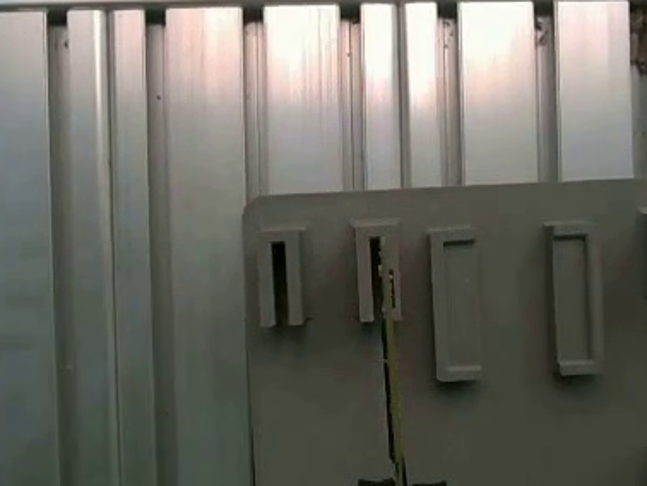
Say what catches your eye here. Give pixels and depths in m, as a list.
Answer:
- holder tray (498, 413): 0.265 m

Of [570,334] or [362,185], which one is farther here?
[362,185]

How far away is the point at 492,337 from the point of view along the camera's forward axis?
26.5 cm

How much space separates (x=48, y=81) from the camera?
0.283 meters

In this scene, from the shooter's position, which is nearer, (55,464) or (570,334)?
(570,334)

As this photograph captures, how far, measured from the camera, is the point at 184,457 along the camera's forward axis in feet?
0.908

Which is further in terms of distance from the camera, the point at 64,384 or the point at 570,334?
the point at 64,384

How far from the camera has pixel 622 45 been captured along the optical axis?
27.2cm

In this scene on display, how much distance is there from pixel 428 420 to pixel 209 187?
0.421 ft

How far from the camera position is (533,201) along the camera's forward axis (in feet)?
0.871

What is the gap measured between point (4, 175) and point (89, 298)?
2.40 inches

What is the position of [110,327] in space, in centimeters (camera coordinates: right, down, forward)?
(-8.6, 3.5, 28.0)

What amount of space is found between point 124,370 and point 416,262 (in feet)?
0.414

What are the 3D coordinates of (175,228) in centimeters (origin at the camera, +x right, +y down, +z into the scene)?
(-6.0, -0.6, 27.8)

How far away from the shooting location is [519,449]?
265 mm

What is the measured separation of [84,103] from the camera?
0.923ft

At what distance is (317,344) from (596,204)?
0.407ft

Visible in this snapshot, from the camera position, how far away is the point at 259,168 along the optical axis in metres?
0.280
